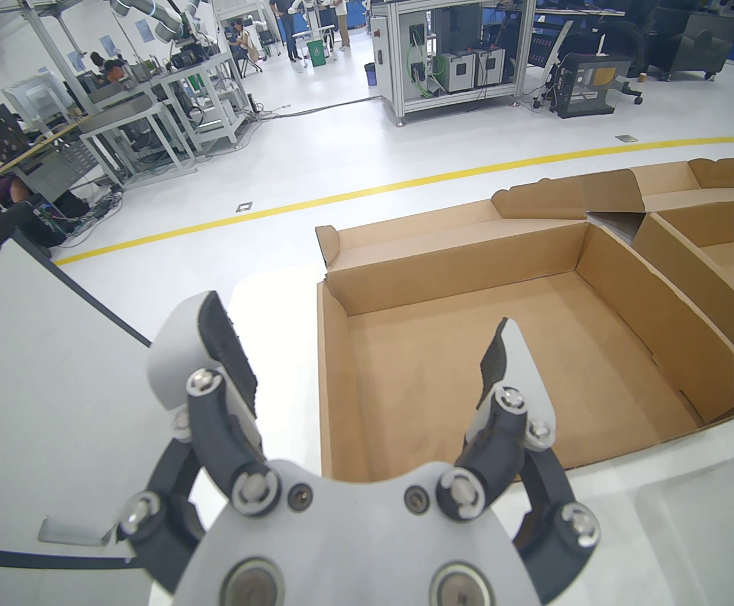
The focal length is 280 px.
**Question:** Which is at a greater distance from the camera, the white table seen at (x=281, y=343) or the point at (x=88, y=275)?
**Answer:** the point at (x=88, y=275)

**Question:** I'd like the distance from the camera to the point at (x=263, y=81). Measure in m.
**Answer:** roughly 4.97 meters

**Question:** If you stretched a string from the point at (x=88, y=275) straight to the white table seen at (x=281, y=343), how long would it be (m)?
**Answer:** roughly 2.45 meters

**Question:** Where along the depth axis is the point at (x=189, y=116), counting from the camera (m)?
**Answer:** roughly 3.05 meters

**Question:** Which is more close to camera, the point at (x=452, y=119) or the point at (x=386, y=212)?
**Answer:** the point at (x=386, y=212)

**Question:** For my depth test, please say which of the point at (x=385, y=88) and the point at (x=608, y=220) is the farther object.
**Answer:** the point at (x=385, y=88)

